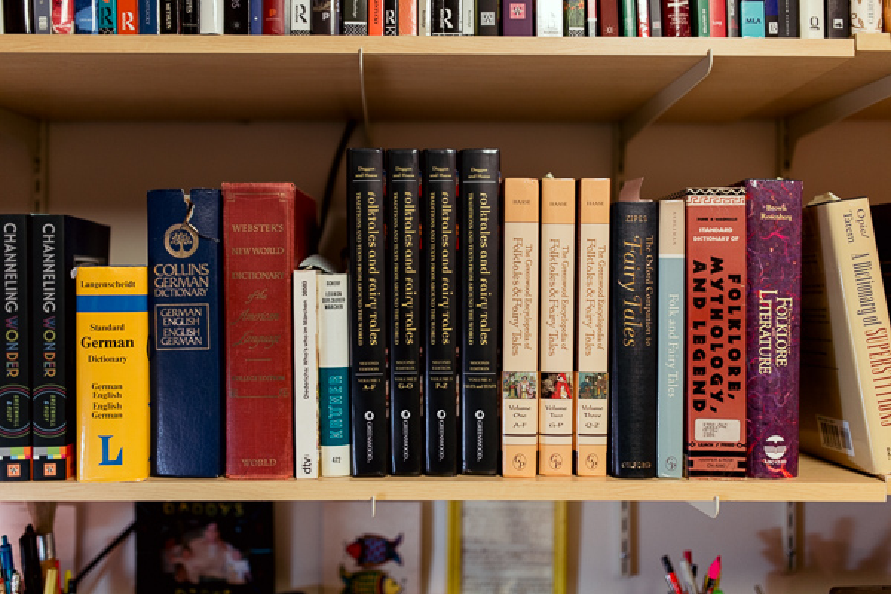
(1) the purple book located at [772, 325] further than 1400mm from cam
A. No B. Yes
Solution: A
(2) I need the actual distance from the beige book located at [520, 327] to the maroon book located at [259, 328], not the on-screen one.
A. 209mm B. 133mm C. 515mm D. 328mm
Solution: A
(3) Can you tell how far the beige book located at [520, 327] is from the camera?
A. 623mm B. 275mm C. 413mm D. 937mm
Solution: A
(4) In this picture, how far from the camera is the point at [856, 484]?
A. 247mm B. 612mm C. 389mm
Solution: B
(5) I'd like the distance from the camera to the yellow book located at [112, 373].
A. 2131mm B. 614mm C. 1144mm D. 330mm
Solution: B
